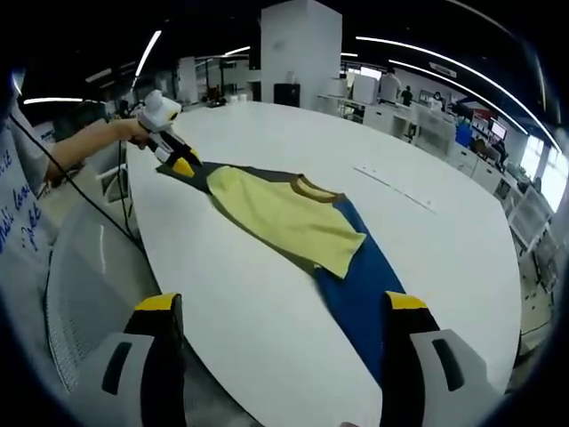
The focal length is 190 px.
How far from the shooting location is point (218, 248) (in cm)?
30.6

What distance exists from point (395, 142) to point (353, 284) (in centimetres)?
83.8

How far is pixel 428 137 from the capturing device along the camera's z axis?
4.215 feet

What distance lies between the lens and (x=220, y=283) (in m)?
0.26

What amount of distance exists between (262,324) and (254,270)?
86 millimetres

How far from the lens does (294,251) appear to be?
11.40 inches

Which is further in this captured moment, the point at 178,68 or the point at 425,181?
the point at 178,68

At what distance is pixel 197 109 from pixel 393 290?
1812 millimetres

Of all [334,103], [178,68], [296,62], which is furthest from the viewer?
[178,68]

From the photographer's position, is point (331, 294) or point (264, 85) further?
point (264, 85)

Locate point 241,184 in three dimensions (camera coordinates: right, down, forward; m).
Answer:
(-0.096, -0.069, 0.436)

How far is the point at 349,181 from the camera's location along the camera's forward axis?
47.5 centimetres

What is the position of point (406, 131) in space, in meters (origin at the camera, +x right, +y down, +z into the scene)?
(1.743, -1.155, 2.019)

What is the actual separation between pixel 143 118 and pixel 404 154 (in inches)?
35.82

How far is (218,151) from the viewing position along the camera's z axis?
611 millimetres

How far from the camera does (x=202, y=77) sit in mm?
4655

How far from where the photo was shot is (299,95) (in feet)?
8.09

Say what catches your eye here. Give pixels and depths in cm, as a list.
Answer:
- blue sleeve (359,285): 25.2 cm
